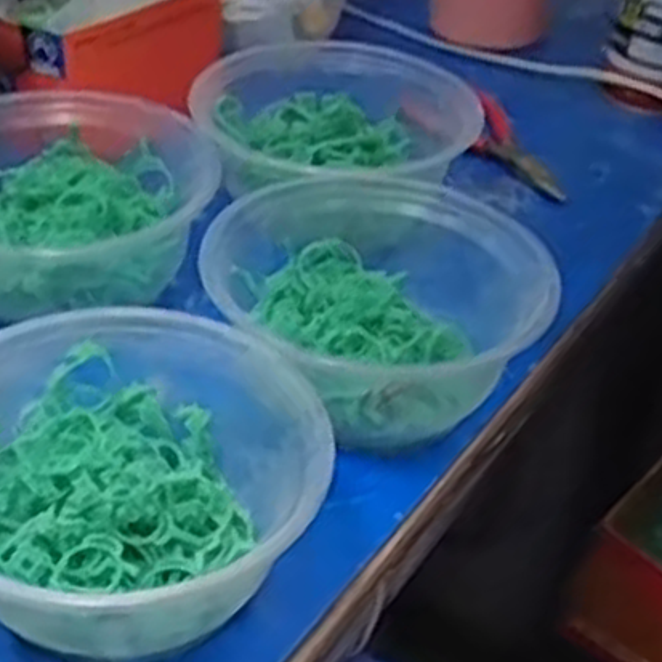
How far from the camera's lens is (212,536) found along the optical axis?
1.241 ft

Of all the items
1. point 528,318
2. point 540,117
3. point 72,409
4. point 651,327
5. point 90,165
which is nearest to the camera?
point 72,409

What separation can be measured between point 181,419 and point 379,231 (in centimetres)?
14.8

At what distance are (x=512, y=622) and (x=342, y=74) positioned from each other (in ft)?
2.401

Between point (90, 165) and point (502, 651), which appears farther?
point (502, 651)

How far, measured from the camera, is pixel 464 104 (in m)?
0.587

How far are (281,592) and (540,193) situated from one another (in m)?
0.310

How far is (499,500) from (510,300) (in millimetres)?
682

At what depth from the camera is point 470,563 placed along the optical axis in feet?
3.864

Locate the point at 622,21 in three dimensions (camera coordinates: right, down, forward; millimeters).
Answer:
(168, -178, 702)

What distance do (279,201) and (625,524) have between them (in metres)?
0.365

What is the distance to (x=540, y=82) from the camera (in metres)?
0.721

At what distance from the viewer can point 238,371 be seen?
0.416 meters

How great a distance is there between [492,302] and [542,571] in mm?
720

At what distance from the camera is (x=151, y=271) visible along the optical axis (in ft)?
1.650

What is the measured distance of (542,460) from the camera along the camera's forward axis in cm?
108.2

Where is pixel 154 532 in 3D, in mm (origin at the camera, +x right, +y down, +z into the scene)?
(-56, 64, 369)

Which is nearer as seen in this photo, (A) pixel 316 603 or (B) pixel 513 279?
(A) pixel 316 603

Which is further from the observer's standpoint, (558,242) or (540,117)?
(540,117)

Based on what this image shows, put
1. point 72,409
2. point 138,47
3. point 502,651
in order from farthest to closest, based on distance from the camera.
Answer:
1. point 502,651
2. point 138,47
3. point 72,409

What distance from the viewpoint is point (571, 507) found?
43.39 inches

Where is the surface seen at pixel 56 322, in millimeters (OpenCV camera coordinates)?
(-97, -3, 413)

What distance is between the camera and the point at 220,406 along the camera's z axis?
42.3 cm
